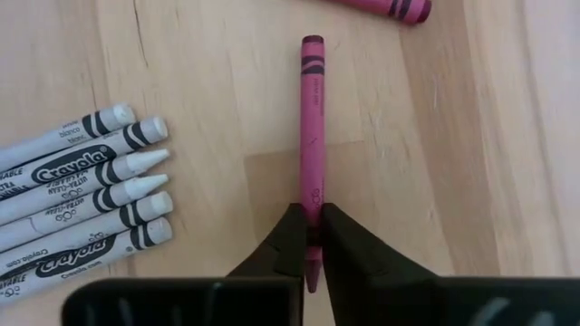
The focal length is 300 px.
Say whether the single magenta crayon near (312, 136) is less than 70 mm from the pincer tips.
Yes.
